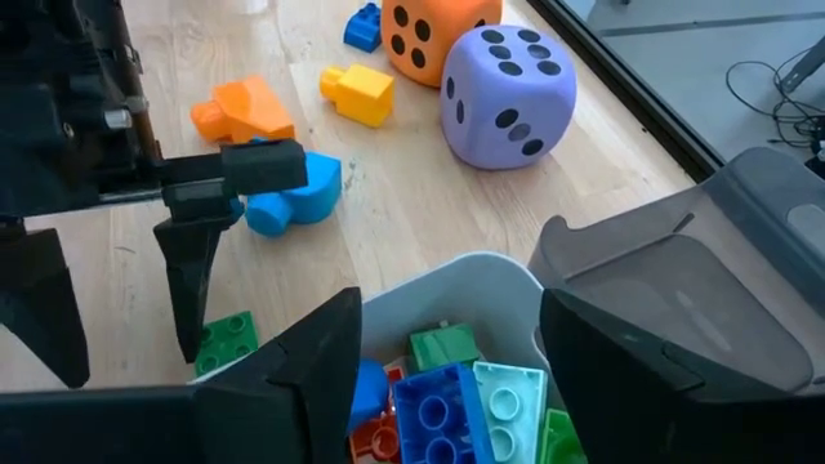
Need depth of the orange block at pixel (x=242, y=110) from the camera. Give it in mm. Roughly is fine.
about 290 millimetres
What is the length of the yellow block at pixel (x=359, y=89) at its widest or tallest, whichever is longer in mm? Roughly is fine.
about 62 millimetres
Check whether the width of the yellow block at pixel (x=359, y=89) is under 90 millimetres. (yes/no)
yes
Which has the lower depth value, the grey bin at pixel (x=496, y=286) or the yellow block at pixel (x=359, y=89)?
the grey bin
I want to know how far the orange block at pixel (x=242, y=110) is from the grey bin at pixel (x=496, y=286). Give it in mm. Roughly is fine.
about 215 millimetres
